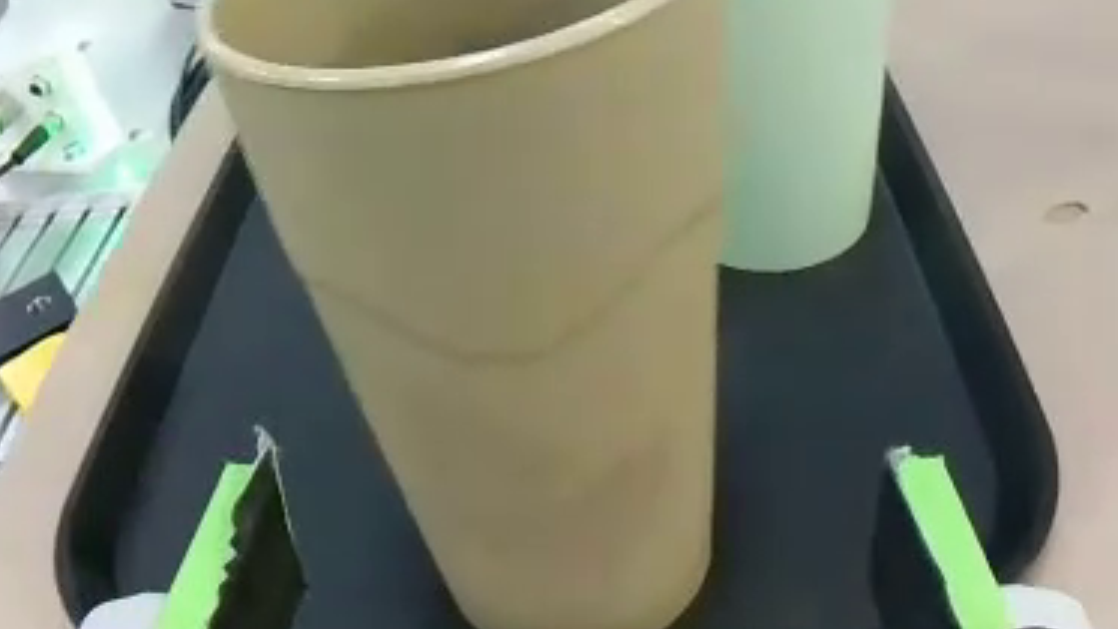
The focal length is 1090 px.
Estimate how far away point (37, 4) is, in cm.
69.8
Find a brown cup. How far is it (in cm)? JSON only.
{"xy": [484, 85], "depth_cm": 14.0}
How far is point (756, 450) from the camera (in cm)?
27.8
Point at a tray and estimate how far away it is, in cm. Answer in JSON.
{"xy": [858, 354], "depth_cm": 30.1}
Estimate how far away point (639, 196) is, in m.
0.162
